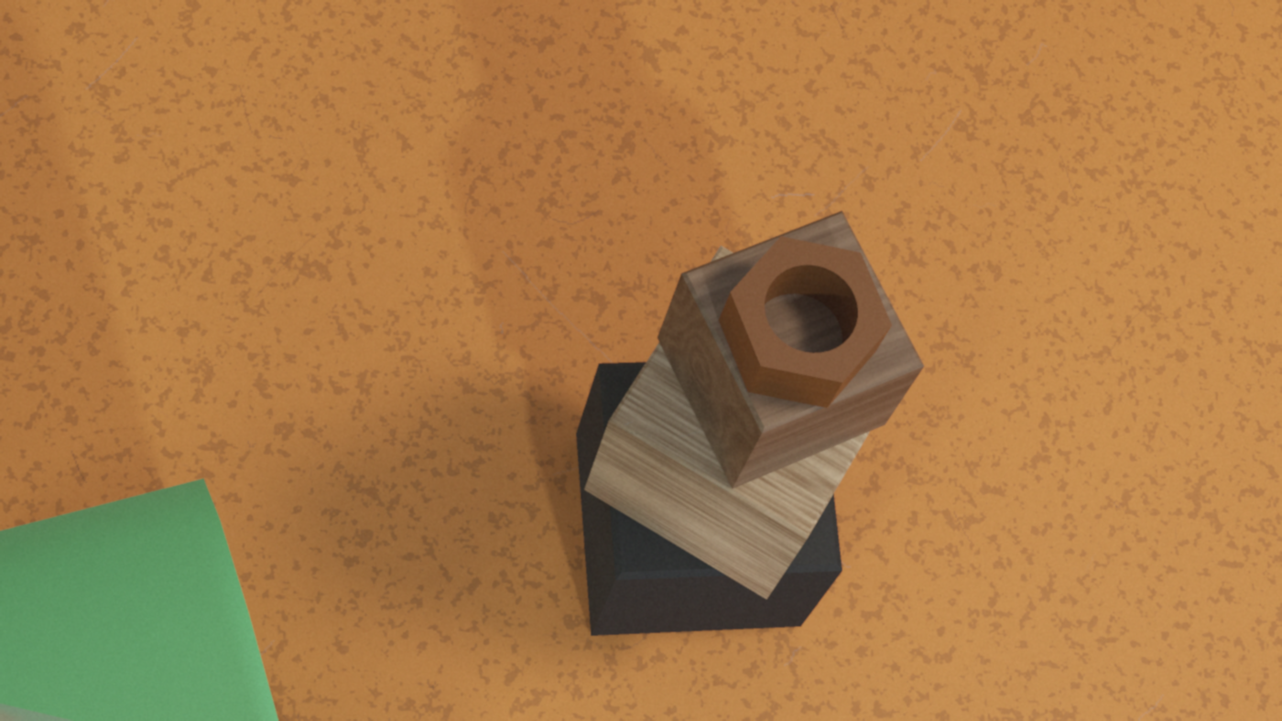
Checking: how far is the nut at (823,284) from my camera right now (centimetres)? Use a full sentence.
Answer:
The photo places the nut at (823,284) at a depth of 44.5 centimeters.
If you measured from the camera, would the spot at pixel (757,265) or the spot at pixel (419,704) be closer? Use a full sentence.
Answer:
In the depth comparison of the spot at pixel (757,265) and the spot at pixel (419,704), the closer one is the spot at pixel (757,265).
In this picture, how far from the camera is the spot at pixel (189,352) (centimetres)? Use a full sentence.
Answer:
The depth of the spot at pixel (189,352) is 56.7 centimeters.
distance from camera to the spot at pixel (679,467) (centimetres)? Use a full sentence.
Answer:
The spot at pixel (679,467) appears at a camera distance of 47.6 centimeters.
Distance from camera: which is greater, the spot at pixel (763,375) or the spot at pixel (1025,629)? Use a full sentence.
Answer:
Out of the spot at pixel (763,375) and the spot at pixel (1025,629), the one further from the camera is the spot at pixel (1025,629).
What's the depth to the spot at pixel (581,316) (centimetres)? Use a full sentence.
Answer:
From the lens, the spot at pixel (581,316) is about 58.3 centimeters away.
